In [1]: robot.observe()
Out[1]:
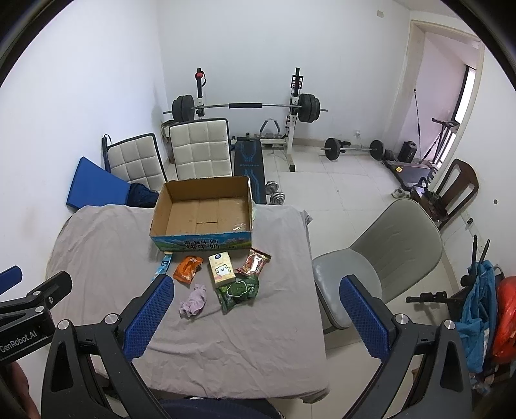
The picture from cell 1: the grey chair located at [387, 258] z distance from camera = 0.8 metres
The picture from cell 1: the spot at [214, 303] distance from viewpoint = 0.5 metres
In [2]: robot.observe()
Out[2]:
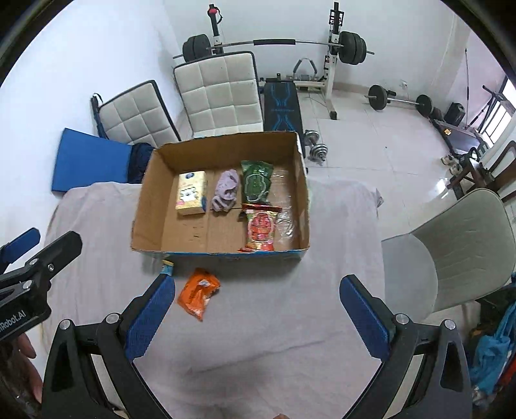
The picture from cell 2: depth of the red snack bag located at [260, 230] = 0.4 metres
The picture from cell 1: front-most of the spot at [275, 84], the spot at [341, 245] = the spot at [341, 245]
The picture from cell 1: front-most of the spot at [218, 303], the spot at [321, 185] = the spot at [218, 303]
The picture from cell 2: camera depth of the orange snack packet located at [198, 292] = 0.4 metres
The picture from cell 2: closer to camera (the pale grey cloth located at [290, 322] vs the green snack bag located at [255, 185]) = the pale grey cloth
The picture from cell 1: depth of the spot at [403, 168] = 2.2 metres
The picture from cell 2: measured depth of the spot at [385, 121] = 1.5 metres
